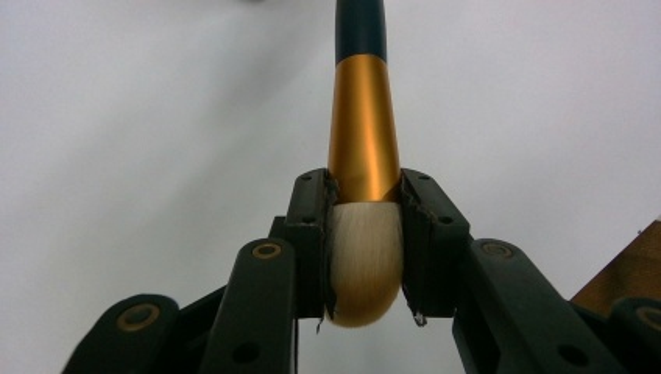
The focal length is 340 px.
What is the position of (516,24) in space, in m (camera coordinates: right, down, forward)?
(0.126, -0.109, 0.224)

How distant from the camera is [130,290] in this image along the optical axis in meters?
0.228

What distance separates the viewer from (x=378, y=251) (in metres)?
0.084

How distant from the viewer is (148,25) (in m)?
0.219

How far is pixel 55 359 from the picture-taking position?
230 millimetres

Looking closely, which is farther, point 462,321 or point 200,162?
point 200,162

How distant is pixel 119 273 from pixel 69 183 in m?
0.069

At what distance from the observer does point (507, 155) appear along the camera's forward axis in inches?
9.02

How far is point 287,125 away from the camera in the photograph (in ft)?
0.737

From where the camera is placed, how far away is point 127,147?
22.3 centimetres

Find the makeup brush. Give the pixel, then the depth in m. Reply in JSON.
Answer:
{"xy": [362, 194], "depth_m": 0.093}

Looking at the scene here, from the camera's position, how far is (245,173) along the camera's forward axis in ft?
0.741

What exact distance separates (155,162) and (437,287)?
20.7 cm

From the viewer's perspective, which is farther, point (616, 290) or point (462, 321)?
point (616, 290)

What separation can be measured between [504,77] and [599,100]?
0.224ft

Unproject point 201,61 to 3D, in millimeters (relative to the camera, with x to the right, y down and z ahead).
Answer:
(-84, -82, 221)

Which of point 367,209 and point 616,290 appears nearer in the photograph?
point 367,209
